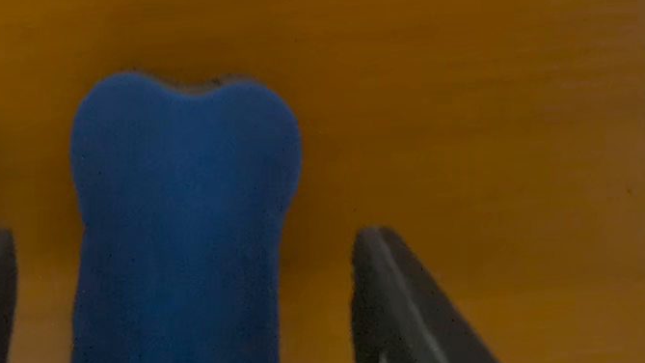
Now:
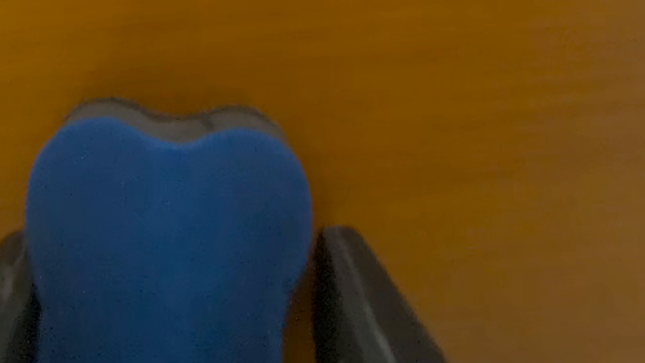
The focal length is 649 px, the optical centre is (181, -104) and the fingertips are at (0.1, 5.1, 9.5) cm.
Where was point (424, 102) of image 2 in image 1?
[414, 70]
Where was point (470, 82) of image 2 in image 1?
[454, 53]
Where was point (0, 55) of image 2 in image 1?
[60, 31]
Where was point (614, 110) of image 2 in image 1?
[576, 77]
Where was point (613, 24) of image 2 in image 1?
[574, 5]
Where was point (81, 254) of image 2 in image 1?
[113, 184]
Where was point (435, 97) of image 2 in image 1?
[423, 66]
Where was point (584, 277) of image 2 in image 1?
[553, 218]
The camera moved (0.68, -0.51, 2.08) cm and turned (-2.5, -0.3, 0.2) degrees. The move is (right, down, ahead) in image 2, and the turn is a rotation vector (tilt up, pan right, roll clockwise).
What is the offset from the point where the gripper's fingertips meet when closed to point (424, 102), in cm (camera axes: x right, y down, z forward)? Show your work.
Match in image 1: (414, 70)
Lens distortion: small
Corrected for the turn = (414, 70) rotated by (2.5, 0.3, -0.2) degrees = (416, 39)
Disparity in y = 39 - 102 = -63 px
Pixels from centre = 39 - (-104) = 143 px
Depth = (focal length * move down - pixels from centre * move ahead) / disparity = (649 * (-0.51) - 143 * 2.08) / (-63) = (-330.99 - 297.44) / (-63) = -628.43 / (-63) = 10.0 cm
Right of the camera ≈ 3.8 cm
Down from the camera ≈ 3.0 cm
From the fingertips = (right, down, depth) - fingertips = (3.8, 3.0, 10.0) - (0.1, 5.1, 9.5) = (3.7, -2.1, 0.5) cm
Would the fingertips close on that exact spot? maybe
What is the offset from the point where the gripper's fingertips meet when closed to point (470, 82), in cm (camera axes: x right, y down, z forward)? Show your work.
Match in image 1: (454, 53)
Lens distortion: small
Corrected for the turn = (454, 53) rotated by (2.5, 0.3, -0.2) degrees = (456, 23)
Disparity in y = 23 - 82 = -59 px
Pixels from centre = 23 - (-104) = 127 px
Depth = (focal length * move down - pixels from centre * move ahead) / disparity = (649 * (-0.51) - 127 * 2.08) / (-59) = (-330.99 - 264.16) / (-59) = -595.15 / (-59) = 10.1 cm
Right of the camera ≈ 4.5 cm
Down from the camera ≈ 2.7 cm
From the fingertips = (right, down, depth) - fingertips = (4.5, 2.7, 10.1) - (0.1, 5.1, 9.5) = (4.4, -2.4, 0.6) cm
Would the fingertips close on that exact spot? no
